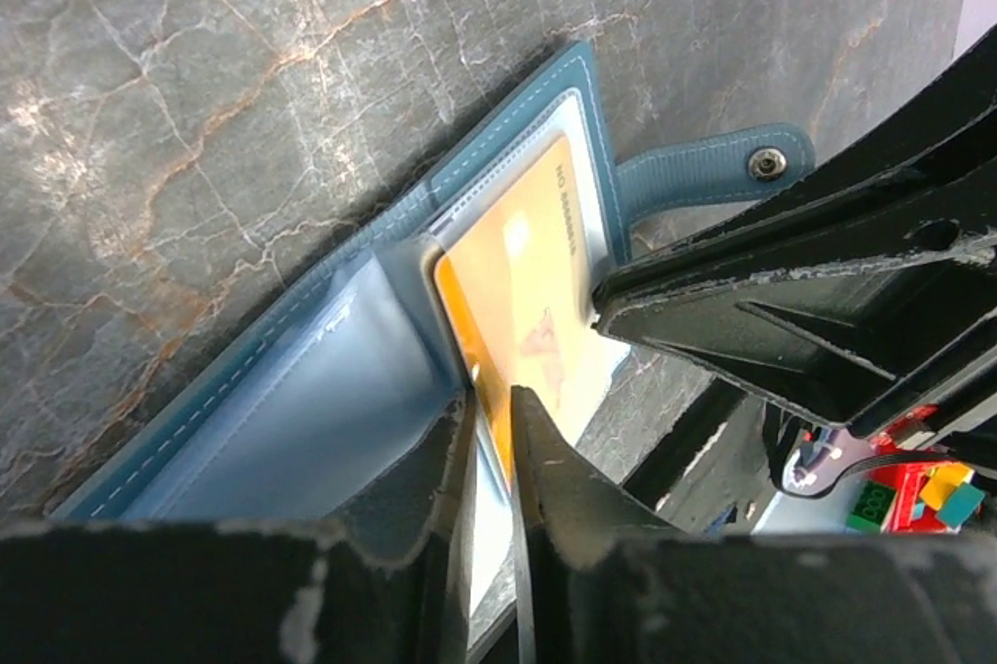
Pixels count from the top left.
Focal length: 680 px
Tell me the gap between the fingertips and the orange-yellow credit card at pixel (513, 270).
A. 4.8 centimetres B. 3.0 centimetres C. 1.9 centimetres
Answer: B
